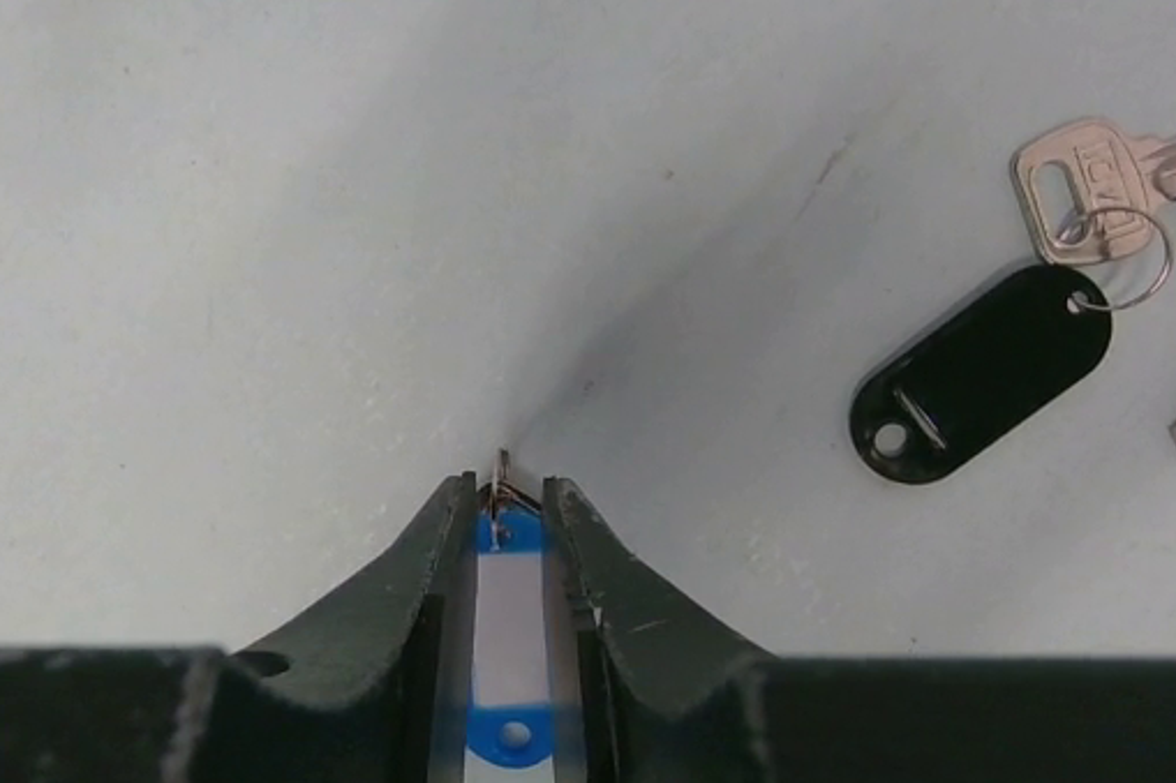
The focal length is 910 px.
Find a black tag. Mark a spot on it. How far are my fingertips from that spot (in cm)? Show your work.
Where the fingertips would meet: pixel (506, 499), depth ≈ 14.9 cm
Black tag: pixel (1020, 345), depth ≈ 15.4 cm
Forward = object depth − fingertip depth = 15.4 − 14.9 = 0.5 cm
Right of the fingertips ≈ 8.8 cm
Down from the fingertips ≈ -2.6 cm
Total distance = √(forward² + right² + down²) = √(0.5² + 8.8² + (-2.6)²) = 9.2 cm
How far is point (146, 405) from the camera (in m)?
0.171
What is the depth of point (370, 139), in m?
0.165
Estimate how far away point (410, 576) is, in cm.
10.0
